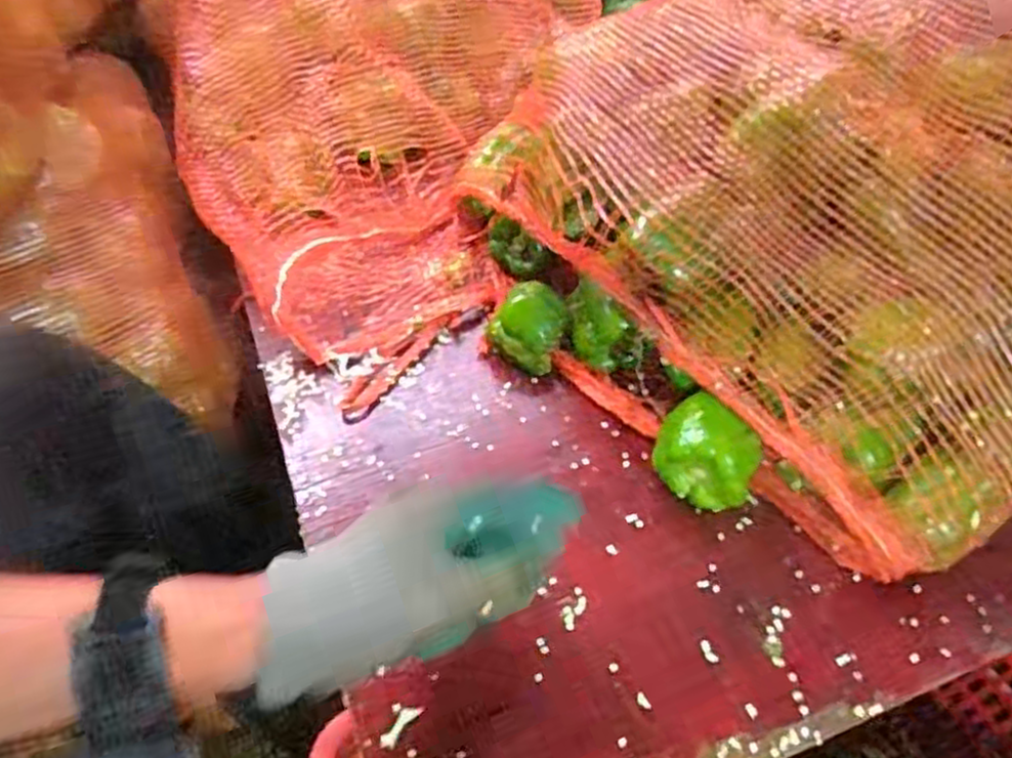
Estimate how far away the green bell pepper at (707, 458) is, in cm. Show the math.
Opposite edges: (663, 419), (751, 497)
True size ≈ 7.9 cm
Size in pixels = sqrt((751 - 663)^2 + (497 - 419)^2) = 118 px
Focal length ≈ 770 px
Distance = focal length * true size / size in pixels = 770 * 7.9 / 118 = 51.6 cm
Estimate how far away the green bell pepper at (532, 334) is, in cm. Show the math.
Opposite edges: (550, 287), (503, 357)
True size ≈ 6.7 cm
Size in pixels = sqrt((550 - 503)^2 + (357 - 287)^2) = 84 px
Distance = focal length * true size / size in pixels = 770 * 6.7 / 84 = 61.4 cm
